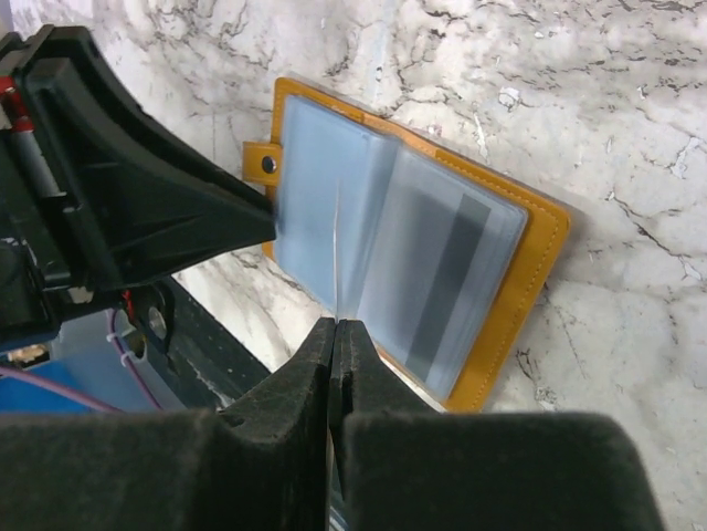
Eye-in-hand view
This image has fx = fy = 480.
How far does the camera sit from the spot at pixel (496, 243), in cm? Roughly is fine. -> Approximately 17 centimeters
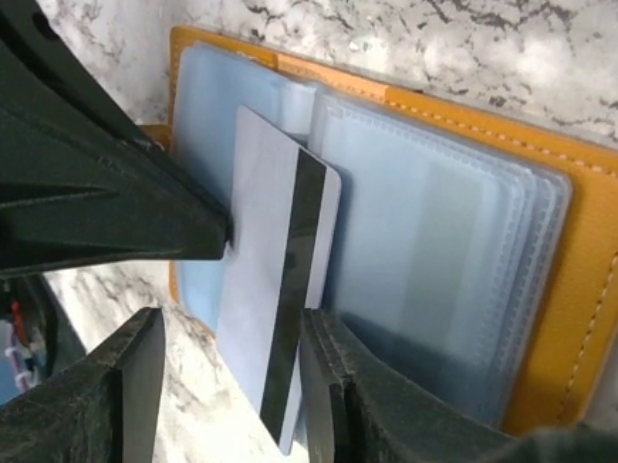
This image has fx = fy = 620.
How far does the camera sit from the spot at pixel (20, 369), in cm? Roughly is fine. -> Approximately 55 centimeters
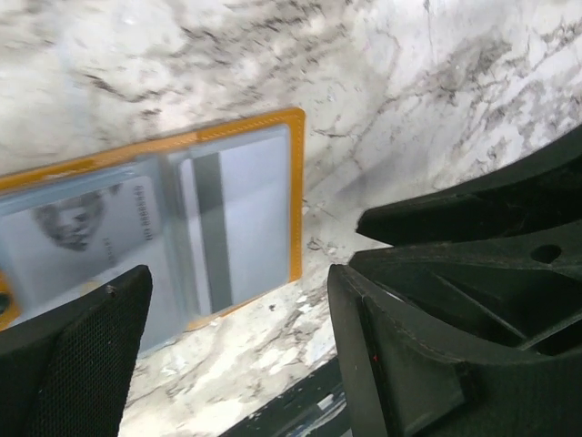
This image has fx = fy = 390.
How far does the camera sit from the spot at pixel (384, 173), in cm? Roughly is fine. -> Approximately 26 centimeters
